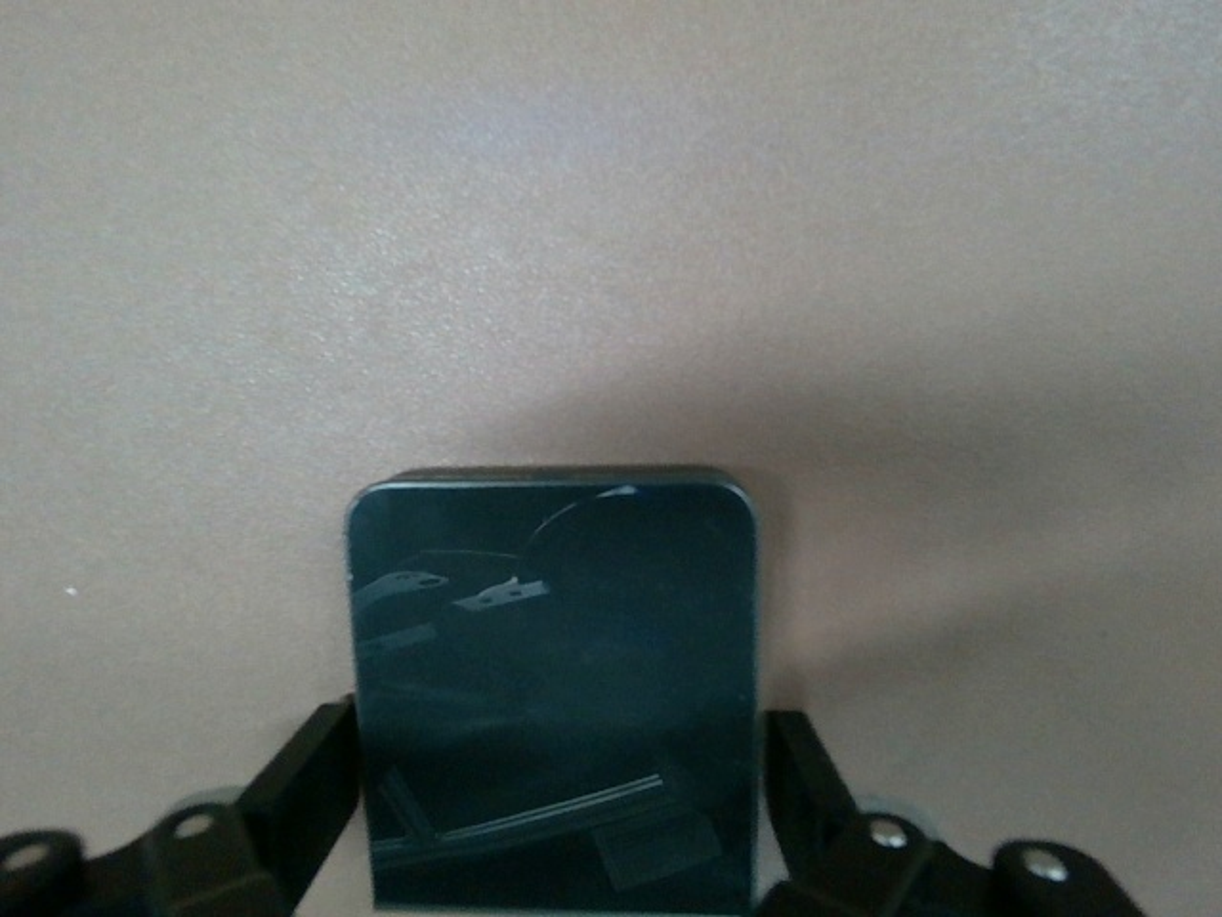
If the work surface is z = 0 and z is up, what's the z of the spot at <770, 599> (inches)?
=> Its height is 0.0 in.
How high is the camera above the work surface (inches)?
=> It's 5.6 in up.
